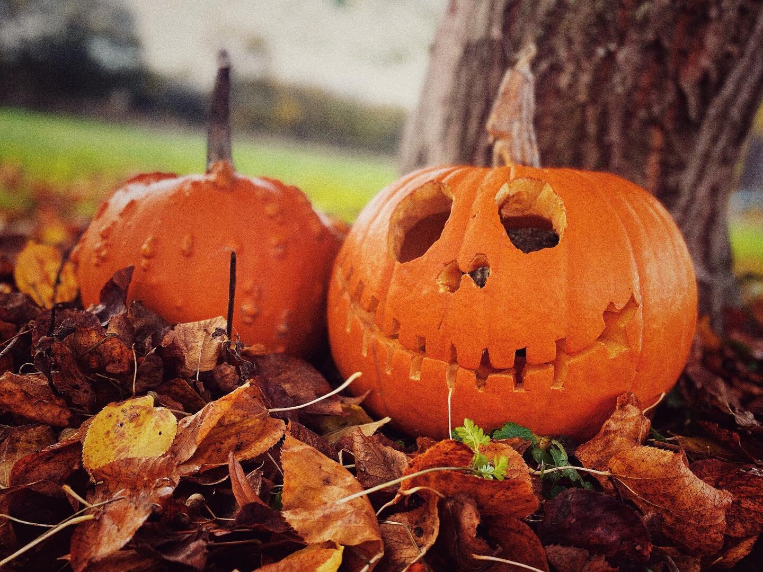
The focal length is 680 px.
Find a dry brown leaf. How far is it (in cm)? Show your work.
Position in the image: (473, 485)
Edge pixels: (411, 462), (537, 500)
Size in the image = √((537 - 411)² + (500 - 462)²) = 132 px
Actual size ≈ 6.4 cm
Depth = focal length × actual size / size in the image = 680 × 6.4 / 132 = 33.0 cm
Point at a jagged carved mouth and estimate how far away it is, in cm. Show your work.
Position in the image: (486, 369)
Edge pixels: (346, 330), (630, 348)
Size in the image = √((630 - 346)² + (348 - 330)²) = 285 px
Actual size ≈ 17.3 cm
Depth = focal length × actual size / size in the image = 680 × 17.3 / 285 = 41.3 cm
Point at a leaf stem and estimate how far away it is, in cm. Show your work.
Position in the image: (399, 480)
Edge pixels: (335, 502), (469, 467)
Size in the image = √((469 - 335)² + (502 - 467)²) = 138 px
Actual size ≈ 6.7 cm
Depth = focal length × actual size / size in the image = 680 × 6.7 / 138 = 33.0 cm
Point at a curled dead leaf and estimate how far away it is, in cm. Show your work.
Position in the image: (673, 497)
Edge pixels: (621, 452), (721, 539)
Size in the image = √((721 - 621)² + (539 - 452)²) = 133 px
Actual size ≈ 7.1 cm
Depth = focal length × actual size / size in the image = 680 × 7.1 / 133 = 36.3 cm
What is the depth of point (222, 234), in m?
0.477
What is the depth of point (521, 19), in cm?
61.3
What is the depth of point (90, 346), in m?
0.397
